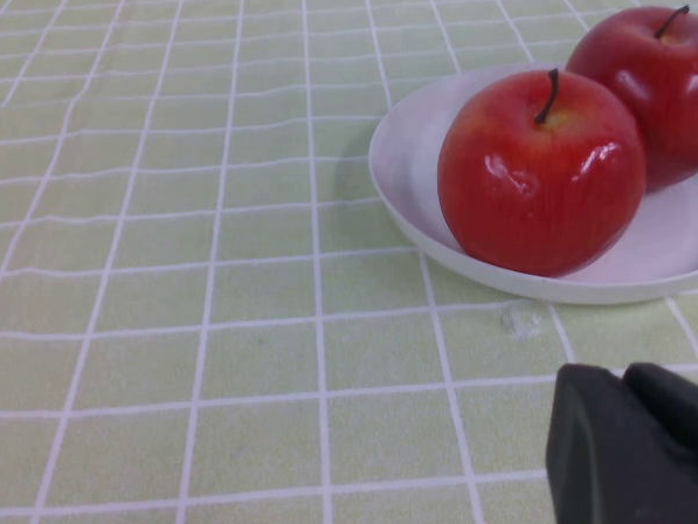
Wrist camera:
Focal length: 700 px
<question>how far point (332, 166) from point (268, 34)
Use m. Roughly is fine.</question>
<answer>Approx. 0.18 m</answer>
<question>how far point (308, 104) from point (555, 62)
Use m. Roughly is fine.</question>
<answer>Approx. 0.15 m</answer>
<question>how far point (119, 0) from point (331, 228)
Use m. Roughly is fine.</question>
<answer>Approx. 0.36 m</answer>
